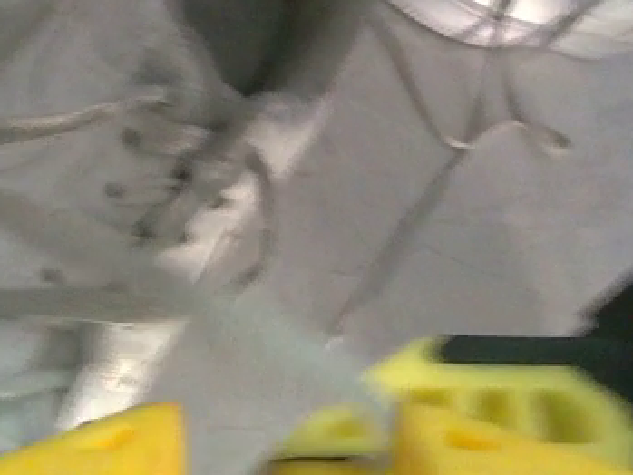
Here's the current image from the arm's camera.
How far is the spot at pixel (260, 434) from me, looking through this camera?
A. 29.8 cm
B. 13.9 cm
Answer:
A
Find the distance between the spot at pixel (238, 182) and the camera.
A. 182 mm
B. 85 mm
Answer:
A
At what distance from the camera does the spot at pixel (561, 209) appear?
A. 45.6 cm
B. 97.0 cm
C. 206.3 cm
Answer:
A
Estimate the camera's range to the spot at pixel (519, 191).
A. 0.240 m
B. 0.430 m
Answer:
B
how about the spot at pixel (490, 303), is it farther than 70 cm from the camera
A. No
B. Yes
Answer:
A
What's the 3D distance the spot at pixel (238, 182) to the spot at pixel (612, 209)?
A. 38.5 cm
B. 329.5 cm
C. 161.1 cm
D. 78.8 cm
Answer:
A
